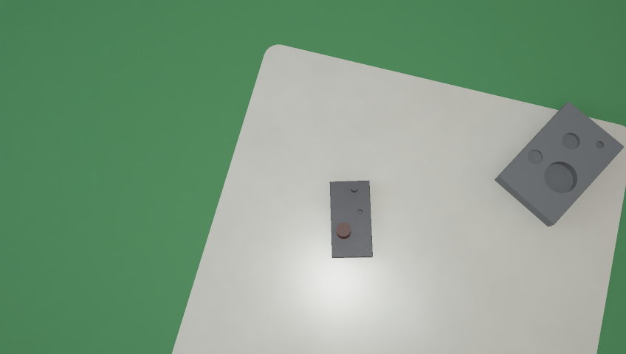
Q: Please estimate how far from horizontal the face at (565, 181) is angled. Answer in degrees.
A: 0°
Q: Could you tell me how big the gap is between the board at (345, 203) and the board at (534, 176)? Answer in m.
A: 0.14 metres
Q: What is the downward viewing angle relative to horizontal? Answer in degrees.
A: 78°
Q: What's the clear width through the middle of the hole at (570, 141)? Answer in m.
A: 0.02 metres
